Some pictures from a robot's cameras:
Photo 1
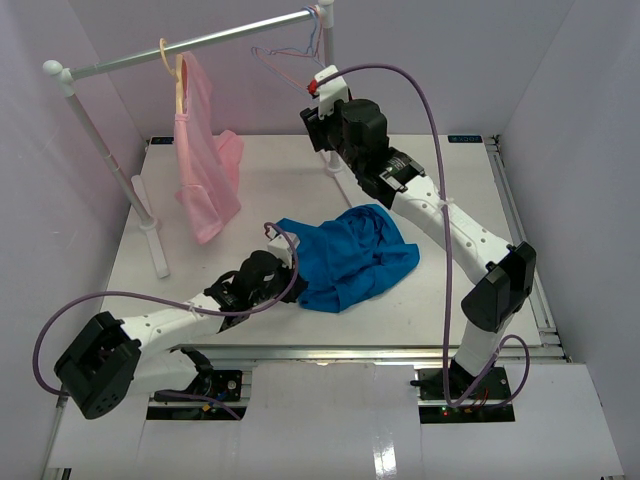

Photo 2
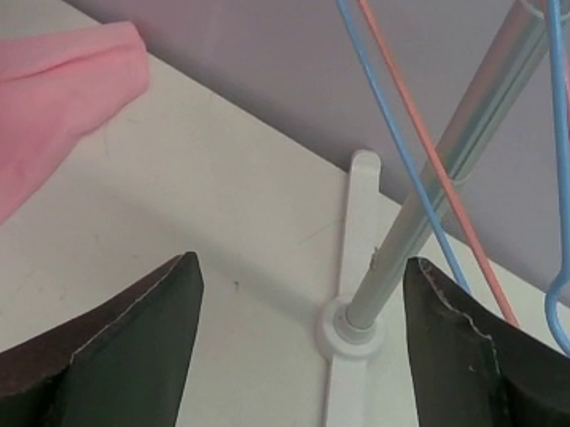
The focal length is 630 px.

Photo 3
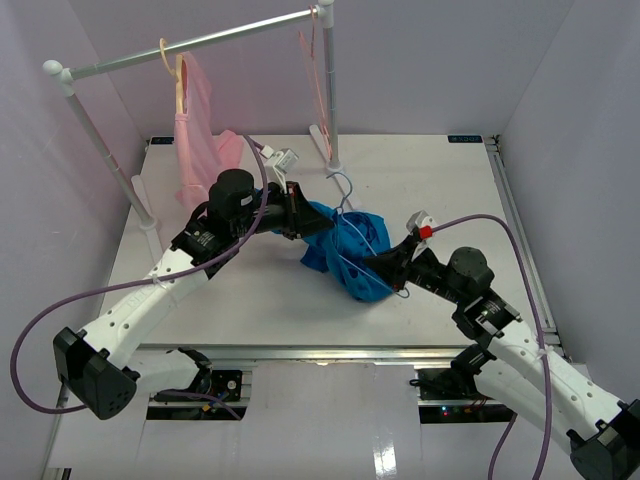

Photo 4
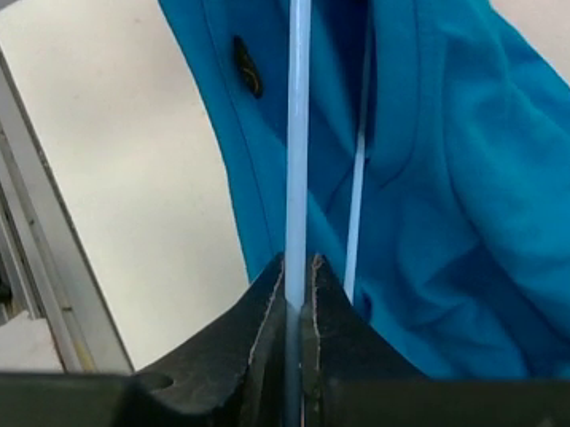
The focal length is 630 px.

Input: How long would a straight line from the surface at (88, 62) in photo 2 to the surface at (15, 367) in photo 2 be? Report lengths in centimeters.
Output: 59.5 centimeters.
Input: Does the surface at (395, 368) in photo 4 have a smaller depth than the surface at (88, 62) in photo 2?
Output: Yes.
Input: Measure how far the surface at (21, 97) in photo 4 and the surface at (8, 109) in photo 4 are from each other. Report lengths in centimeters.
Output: 2.0 centimeters.
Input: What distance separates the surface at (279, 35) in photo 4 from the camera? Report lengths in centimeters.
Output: 16.1 centimeters.
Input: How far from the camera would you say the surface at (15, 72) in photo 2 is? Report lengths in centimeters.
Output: 60.7 centimeters.
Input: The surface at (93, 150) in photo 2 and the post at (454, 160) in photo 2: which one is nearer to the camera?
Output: The post at (454, 160) in photo 2.
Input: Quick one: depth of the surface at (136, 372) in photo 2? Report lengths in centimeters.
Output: 10.1 centimeters.
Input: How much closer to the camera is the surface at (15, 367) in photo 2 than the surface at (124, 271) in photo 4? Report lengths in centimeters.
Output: 37.7 centimeters.
